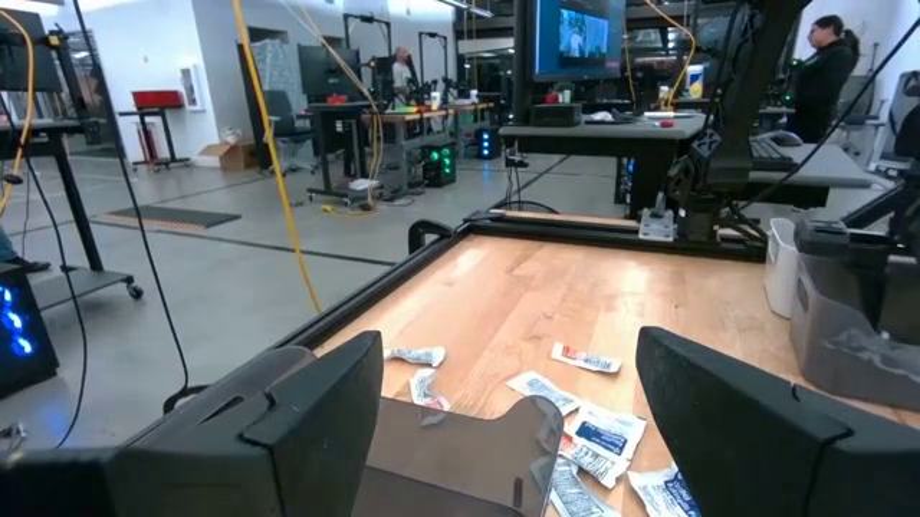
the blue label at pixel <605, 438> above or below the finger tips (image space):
below
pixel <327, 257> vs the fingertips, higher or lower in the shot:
higher
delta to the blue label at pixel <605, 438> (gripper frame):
right: 9.1 cm, down: 17.6 cm, forward: 17.3 cm
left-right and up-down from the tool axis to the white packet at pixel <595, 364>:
right: 10.9 cm, down: 17.6 cm
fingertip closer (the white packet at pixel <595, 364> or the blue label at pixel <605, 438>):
the blue label
